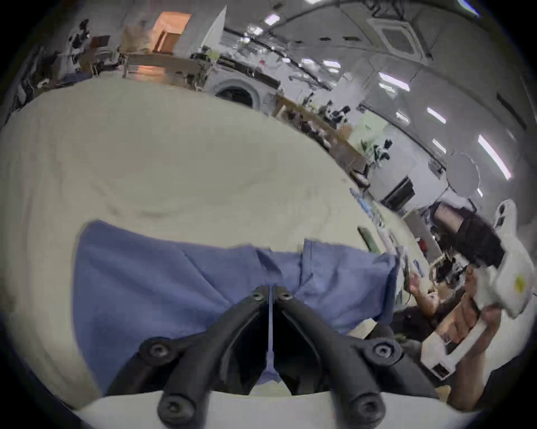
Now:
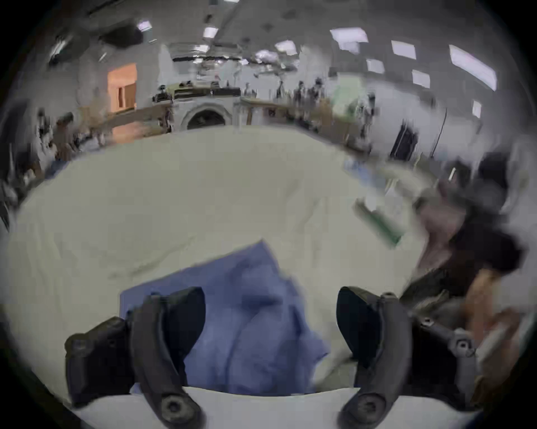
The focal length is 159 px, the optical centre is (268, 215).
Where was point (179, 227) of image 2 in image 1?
[205, 185]
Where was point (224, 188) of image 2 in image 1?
[254, 166]
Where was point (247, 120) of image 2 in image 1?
[273, 113]
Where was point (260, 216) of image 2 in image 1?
[285, 206]
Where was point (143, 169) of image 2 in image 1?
[171, 112]
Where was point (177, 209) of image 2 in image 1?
[205, 165]
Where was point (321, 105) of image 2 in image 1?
[341, 130]
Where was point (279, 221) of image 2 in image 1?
[300, 218]
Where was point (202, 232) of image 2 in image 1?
[230, 200]
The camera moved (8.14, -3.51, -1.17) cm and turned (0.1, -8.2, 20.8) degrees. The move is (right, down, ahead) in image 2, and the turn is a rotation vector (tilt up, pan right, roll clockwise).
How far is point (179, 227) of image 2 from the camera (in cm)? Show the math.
In image 1: (205, 185)
Lens distortion: too large to triangulate
Estimated depth: about 24.4 cm
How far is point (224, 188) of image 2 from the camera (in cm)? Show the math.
In image 1: (254, 166)
Lens distortion: small
Without the rotation = (254, 166) rotated by (-0.1, 8.2, -20.8) degrees = (260, 171)
Parallax in x = 260 - 224 = 36 px
Pixels from centre = 260 - 268 = -8 px
Depth = (focal length * move right - pixels from centre * move ahead) / parallax = (159 * 8.14 - (-8) * (-1.17)) / 36 = (1294.26 - 9.36) / 36 = 1284.9 / 36 = 35.7 cm
